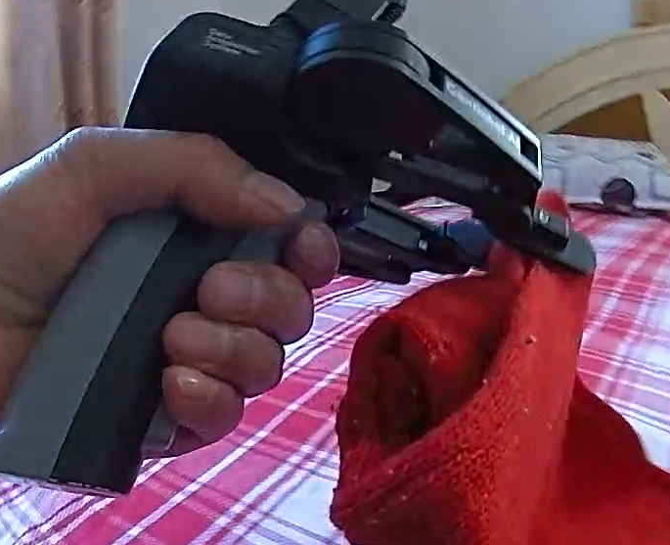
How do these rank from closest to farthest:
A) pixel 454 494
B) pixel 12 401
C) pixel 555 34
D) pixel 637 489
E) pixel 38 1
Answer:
1. pixel 454 494
2. pixel 12 401
3. pixel 637 489
4. pixel 38 1
5. pixel 555 34

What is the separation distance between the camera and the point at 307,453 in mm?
385

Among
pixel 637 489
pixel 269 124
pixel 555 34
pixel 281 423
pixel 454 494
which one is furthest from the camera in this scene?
pixel 555 34

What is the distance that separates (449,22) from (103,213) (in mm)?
1996

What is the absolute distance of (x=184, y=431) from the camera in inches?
5.68

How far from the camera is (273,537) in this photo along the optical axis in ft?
0.995

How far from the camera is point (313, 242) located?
0.547 ft

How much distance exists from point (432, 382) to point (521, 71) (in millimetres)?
1882

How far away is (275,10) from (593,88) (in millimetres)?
1065

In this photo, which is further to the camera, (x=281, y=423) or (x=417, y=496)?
(x=281, y=423)

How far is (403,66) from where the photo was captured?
0.489 ft

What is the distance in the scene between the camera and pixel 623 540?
9.72 inches

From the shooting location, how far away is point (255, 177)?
0.155 metres

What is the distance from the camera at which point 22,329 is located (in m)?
0.145

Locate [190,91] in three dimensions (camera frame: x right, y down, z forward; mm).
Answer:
(-38, -47, 146)

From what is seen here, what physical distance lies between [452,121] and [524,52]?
5.996 feet

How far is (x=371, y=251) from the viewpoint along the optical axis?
256 mm

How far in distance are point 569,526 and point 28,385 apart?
0.254 meters

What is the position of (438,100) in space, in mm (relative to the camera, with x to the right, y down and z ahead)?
(26, -47, 154)

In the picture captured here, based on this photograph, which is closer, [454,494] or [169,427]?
[454,494]

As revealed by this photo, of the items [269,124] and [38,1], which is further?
[38,1]

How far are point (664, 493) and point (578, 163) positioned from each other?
3.645ft

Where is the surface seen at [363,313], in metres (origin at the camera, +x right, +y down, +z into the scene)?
(0.030, 0.044, 0.638)
